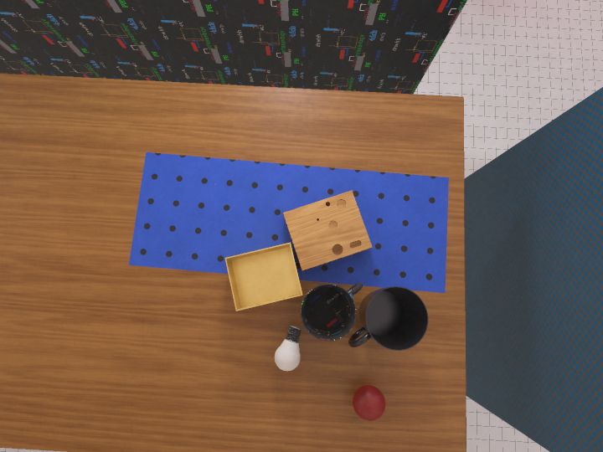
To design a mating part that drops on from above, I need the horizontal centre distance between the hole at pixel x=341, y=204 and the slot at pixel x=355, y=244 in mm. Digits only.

79

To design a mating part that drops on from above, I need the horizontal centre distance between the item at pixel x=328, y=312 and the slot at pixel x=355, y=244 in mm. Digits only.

130

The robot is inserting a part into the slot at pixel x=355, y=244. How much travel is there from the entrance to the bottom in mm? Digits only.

8

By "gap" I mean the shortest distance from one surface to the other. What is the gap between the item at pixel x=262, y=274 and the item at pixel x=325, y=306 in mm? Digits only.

5

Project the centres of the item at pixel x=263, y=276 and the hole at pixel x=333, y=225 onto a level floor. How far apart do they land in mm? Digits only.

156

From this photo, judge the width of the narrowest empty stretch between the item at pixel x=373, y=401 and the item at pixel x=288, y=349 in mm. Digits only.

108

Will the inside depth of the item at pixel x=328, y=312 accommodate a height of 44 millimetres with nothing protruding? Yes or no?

yes

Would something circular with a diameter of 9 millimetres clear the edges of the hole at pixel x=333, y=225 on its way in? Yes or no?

yes

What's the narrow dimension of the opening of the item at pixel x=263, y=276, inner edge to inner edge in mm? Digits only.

90

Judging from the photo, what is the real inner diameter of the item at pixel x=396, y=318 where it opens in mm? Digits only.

95

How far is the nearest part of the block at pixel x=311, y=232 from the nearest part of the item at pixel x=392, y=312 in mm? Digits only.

75

